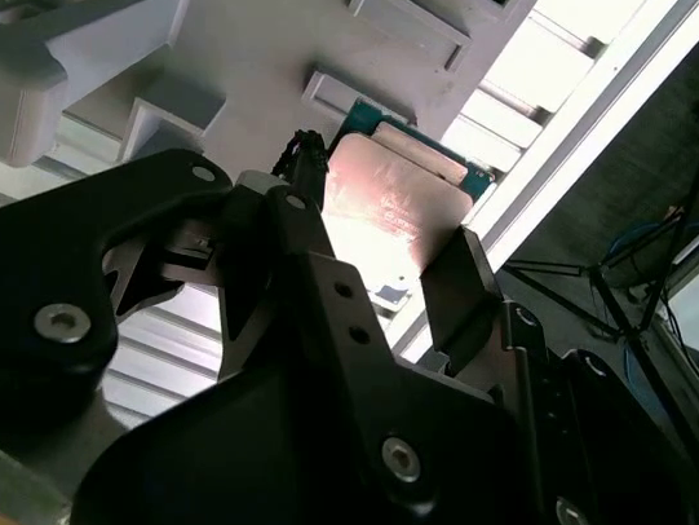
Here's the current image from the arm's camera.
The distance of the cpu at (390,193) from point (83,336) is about 10 cm.
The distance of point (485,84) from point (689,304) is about 124 cm.
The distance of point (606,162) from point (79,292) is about 130 cm.
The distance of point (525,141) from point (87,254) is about 25 cm.
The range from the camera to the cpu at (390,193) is 14 cm.
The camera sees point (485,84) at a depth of 26 cm.
